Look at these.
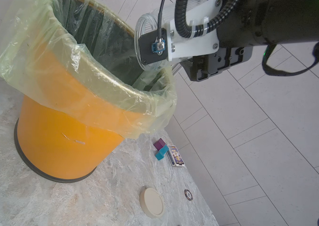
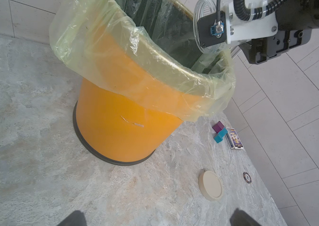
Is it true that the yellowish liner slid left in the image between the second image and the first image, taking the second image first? yes
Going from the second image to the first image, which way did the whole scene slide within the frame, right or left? left
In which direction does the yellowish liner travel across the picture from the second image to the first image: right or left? left
